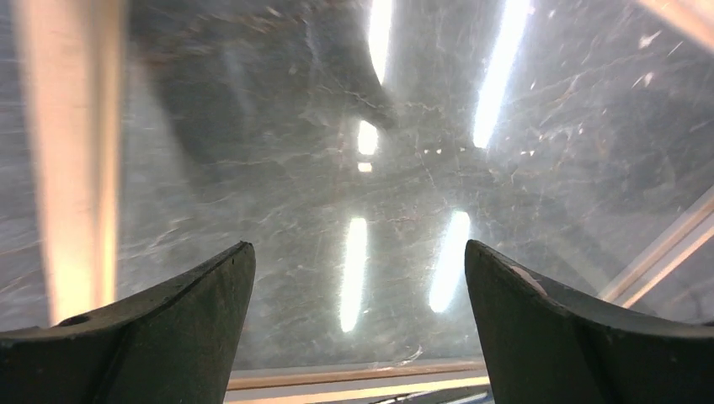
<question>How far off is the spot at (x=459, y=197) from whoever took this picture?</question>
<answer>That's 214 mm.</answer>
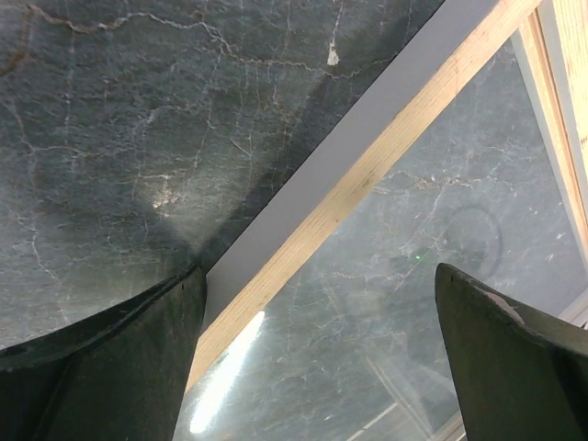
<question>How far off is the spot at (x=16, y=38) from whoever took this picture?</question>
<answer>That's 93 mm.</answer>
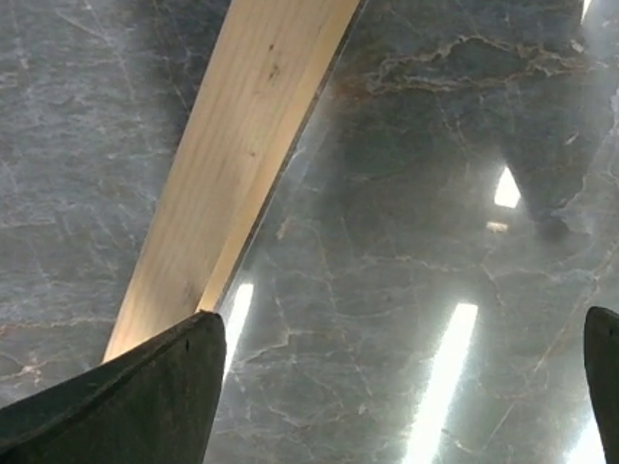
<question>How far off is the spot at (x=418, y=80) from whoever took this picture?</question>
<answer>That's 131 mm.</answer>
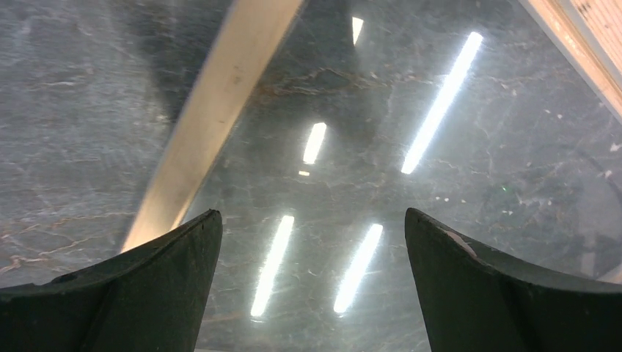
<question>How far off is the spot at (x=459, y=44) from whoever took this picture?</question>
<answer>That's 140 mm.</answer>
